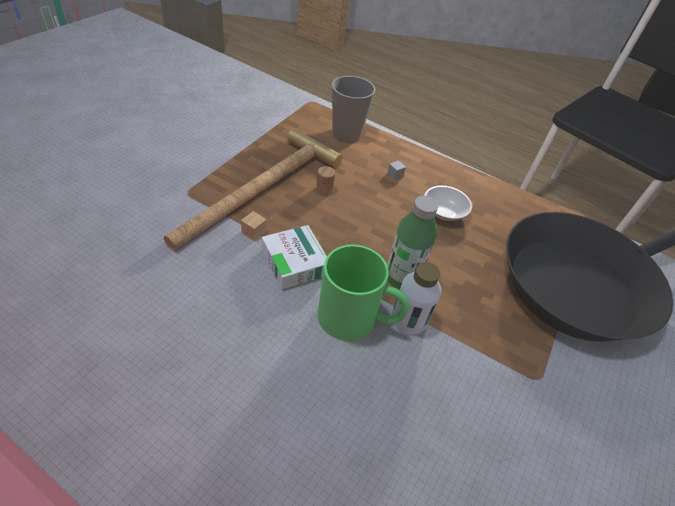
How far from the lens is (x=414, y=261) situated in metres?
0.628

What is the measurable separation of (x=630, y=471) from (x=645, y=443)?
0.158 feet

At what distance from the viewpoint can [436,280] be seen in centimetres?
56.1

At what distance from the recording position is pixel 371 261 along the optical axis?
0.594m

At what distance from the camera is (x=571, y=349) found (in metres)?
0.638

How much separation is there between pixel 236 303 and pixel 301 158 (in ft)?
1.027

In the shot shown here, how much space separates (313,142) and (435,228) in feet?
1.122

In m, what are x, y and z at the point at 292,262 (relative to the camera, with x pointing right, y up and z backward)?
(-0.063, -0.014, -0.650)

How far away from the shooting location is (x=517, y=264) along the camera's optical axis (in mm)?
729

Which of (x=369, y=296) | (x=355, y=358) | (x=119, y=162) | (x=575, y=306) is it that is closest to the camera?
(x=369, y=296)

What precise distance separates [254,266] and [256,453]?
0.264 m

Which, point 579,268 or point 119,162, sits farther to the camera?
point 119,162

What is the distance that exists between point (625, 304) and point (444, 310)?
28.4 centimetres

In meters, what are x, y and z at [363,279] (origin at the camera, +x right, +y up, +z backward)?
(0.035, -0.036, -0.626)

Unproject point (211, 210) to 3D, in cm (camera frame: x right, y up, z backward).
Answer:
(-19.1, 6.4, -70.5)

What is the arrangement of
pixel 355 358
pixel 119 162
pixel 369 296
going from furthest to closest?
1. pixel 119 162
2. pixel 355 358
3. pixel 369 296

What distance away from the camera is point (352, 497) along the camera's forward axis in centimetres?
48.4

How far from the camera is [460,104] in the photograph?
8.439 ft

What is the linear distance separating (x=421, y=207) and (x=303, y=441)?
30.7 centimetres

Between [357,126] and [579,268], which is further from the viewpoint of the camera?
[357,126]

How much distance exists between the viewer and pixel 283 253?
659mm

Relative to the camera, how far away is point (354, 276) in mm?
627
